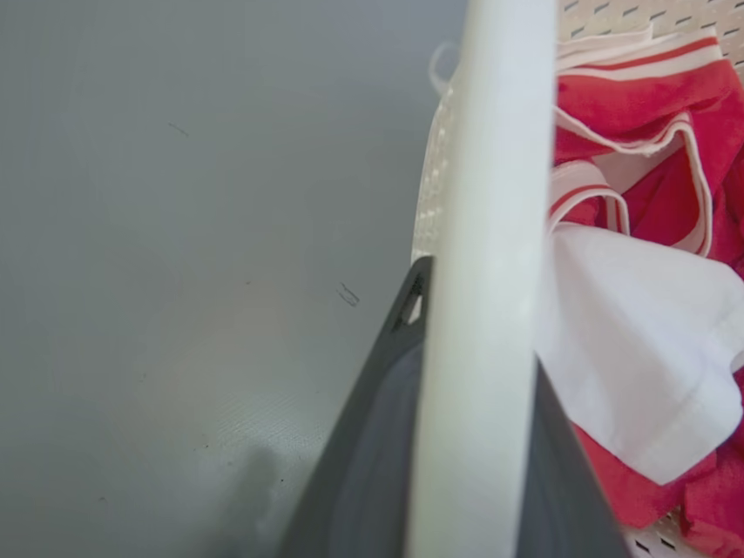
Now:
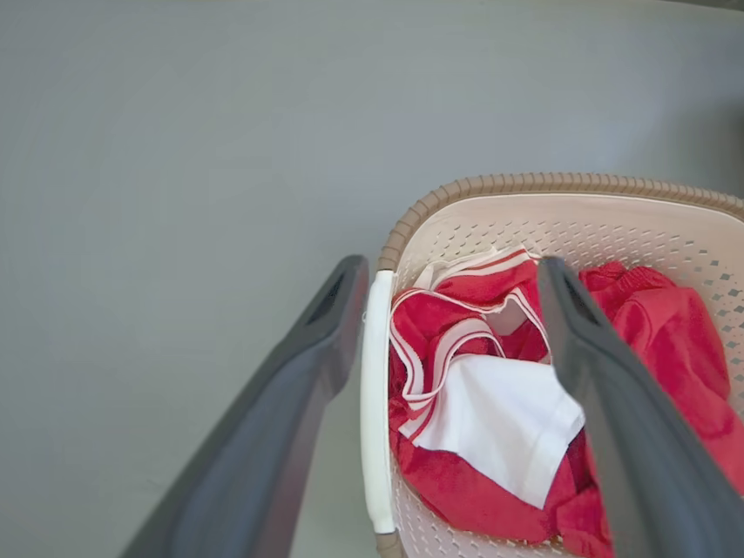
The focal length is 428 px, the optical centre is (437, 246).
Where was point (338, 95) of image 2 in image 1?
out of view
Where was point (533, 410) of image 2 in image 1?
[686, 333]
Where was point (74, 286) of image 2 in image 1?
out of view
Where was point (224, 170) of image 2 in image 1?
out of view
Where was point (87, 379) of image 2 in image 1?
out of view
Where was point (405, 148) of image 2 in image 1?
out of view
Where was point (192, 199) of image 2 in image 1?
out of view
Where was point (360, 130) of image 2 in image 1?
out of view
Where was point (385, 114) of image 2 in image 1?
out of view
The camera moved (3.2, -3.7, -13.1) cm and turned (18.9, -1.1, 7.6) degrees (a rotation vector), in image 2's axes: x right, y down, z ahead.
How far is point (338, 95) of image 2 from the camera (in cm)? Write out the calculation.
Same point in image 1: out of view, so can't triangulate
Depth by eye ~ 35.5 cm
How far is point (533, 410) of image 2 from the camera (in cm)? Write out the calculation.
Same point in image 1: (686, 333)
Lens distortion: small
Without the rotation = (686, 333) rotated by (-18.9, 1.1, -7.6) degrees = (749, 457)
Parallax in x = 749 - 533 = 216 px
Pixels from centre = 749 - 437 = 312 px
Depth = (focal length * move right - pixels from centre * move ahead) / parallax = (428 * 3.2 - 312 * (-13.1)) / 216 = (1369.6 - (-4087.2)) / 216 = 5456.8 / 216 = 25.3 cm
